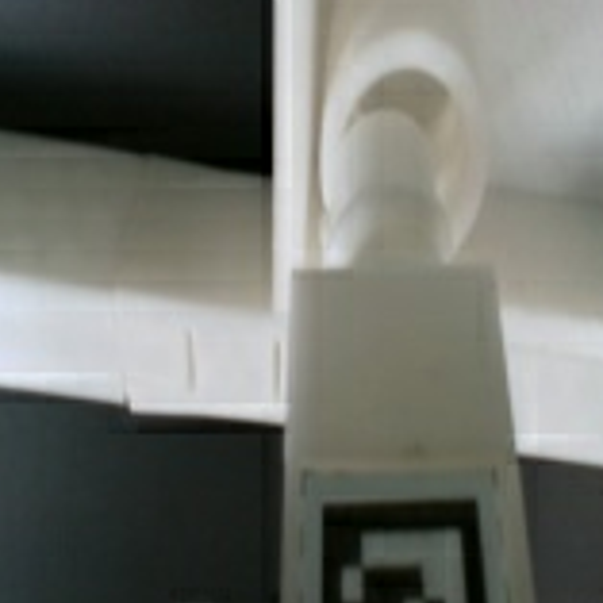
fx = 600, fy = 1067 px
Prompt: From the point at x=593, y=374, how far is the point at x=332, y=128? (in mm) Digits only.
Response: 71

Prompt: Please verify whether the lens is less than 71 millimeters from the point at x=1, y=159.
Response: nope

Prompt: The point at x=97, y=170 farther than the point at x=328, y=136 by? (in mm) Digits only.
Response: 37

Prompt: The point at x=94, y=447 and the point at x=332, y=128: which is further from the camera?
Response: point at x=94, y=447

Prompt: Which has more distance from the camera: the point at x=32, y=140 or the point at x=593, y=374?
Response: point at x=32, y=140

